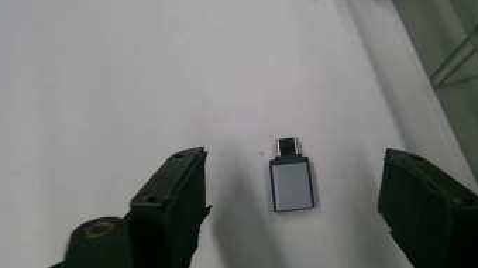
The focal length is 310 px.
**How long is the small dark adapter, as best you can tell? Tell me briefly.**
I'd guess 27mm.

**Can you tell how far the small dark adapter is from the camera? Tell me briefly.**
109mm, roughly.

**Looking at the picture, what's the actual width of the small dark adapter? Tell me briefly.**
Just about 13mm.

